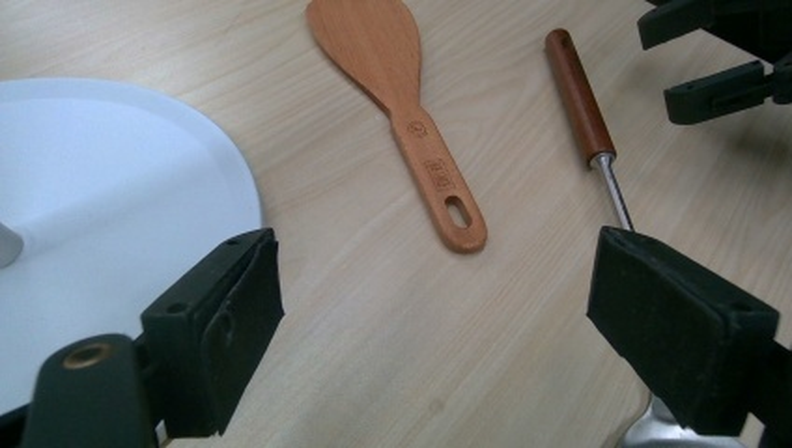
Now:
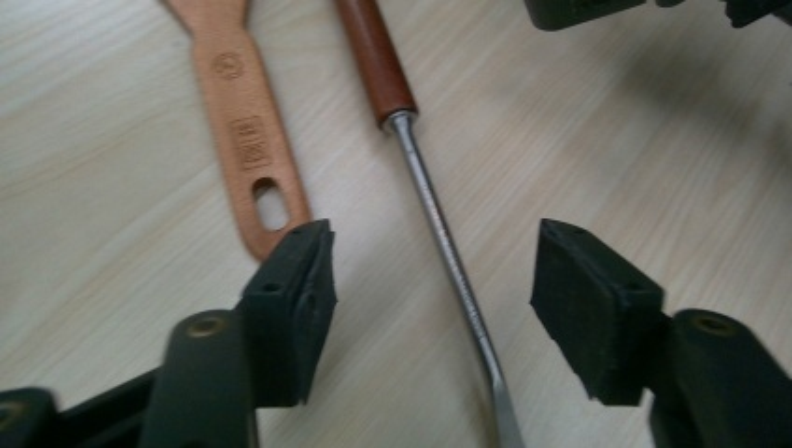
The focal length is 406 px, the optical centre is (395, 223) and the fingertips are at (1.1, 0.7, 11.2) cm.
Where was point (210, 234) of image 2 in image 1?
[417, 231]
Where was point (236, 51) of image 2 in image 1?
[420, 120]
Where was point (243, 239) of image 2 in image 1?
[440, 235]
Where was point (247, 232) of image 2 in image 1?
[446, 229]
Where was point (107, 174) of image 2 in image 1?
[346, 194]
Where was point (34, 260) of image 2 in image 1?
[311, 245]
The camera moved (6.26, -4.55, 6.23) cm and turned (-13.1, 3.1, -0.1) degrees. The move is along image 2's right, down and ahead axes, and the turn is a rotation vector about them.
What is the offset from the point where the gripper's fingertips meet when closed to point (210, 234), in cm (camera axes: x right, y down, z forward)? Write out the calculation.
Same point in image 1: (417, 231)
Lens distortion: small
Corrected for the turn = (417, 231) rotated by (13.1, -3.1, 0.1) degrees = (395, 137)
Shift in x = 395 - 210 = 185 px
Pixels from centre = 395 - 395 = 0 px
Depth = (focal length · move right - pixels from centre · move ahead) / shift = (406 · 6.26 - 0 · 6.23) / 185 = (2541.56 - 0) / 185 = 2541.56 / 185 = 13.7 cm
Right of the camera = (x - centre x) · depth / focal length = (210 - 395) · 13.7 / 406 = -6.2 cm
Down from the camera = (y - centre y) · depth / focal length = (234 - 223) · 13.7 / 406 = 0.4 cm
Offset = (right, down, depth) - fingertips = (-6.2, 0.4, 13.7) - (1.1, 0.7, 11.2) = (-7.3, -0.3, 2.5) cm
Between the fingers? no
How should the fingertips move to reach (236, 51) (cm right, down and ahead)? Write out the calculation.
Same point in image 1: (420, 120)
Lens distortion: small
Corrected for the turn = (420, 120) rotated by (13.1, -3.1, 0.1) degrees = (399, 13)
Shift in x = 399 - 236 = 163 px
Pixels from centre = 399 - 395 = 4 px
Depth = (focal length · move right - pixels from centre · move ahead) / shift = (406 · 6.26 - 4 · 6.23) / 163 = (2541.56 - 24.92) / 163 = 2516.64 / 163 = 15.4 cm
Right of the camera = (x - centre x) · depth / focal length = (236 - 395) · 15.4 / 406 = -6.0 cm
Down from the camera = (y - centre y) · depth / focal length = (51 - 223) · 15.4 / 406 = -6.5 cm
Offset = (right, down, depth) - fingertips = (-6.0, -6.5, 15.4) - (1.1, 0.7, 11.2) = (-7.1, -7.2, 4.2) cm
Between the fingers? no
